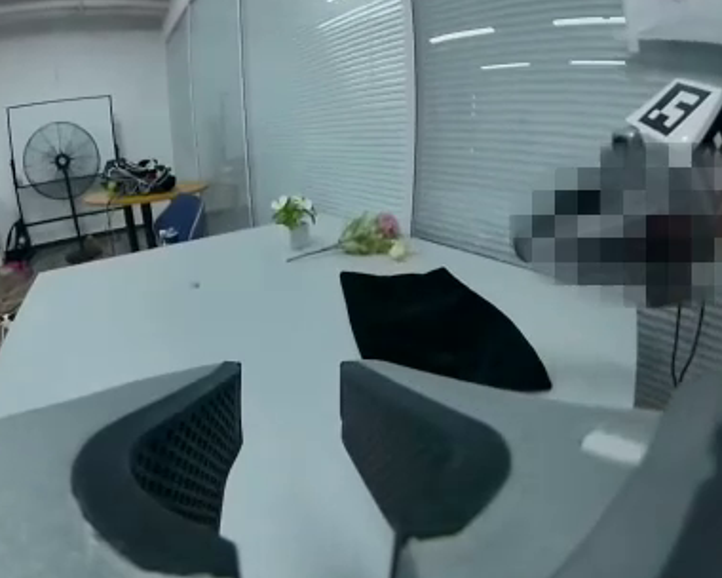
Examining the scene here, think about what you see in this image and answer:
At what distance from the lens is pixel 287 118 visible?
112.0cm

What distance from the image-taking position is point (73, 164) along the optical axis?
183.3cm

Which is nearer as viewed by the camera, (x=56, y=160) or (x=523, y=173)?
(x=523, y=173)

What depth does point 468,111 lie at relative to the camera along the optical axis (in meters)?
0.654

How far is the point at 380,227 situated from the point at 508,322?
41.3 centimetres

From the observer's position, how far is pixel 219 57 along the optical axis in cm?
136.5

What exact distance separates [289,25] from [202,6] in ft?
4.719

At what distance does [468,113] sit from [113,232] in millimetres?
3900

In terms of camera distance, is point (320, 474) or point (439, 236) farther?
point (439, 236)

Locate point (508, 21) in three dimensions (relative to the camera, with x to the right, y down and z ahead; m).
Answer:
(0.390, -0.587, 0.483)

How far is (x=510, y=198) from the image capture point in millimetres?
685

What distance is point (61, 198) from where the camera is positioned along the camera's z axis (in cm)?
189.1

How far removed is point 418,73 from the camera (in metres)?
0.682

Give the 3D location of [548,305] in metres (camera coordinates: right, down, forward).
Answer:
(0.363, 0.043, 0.545)

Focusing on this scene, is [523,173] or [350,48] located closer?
[523,173]

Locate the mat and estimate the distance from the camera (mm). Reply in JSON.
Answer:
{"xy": [443, 324], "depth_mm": 477}

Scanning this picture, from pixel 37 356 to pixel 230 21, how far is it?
1.980 m

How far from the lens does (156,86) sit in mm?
2353
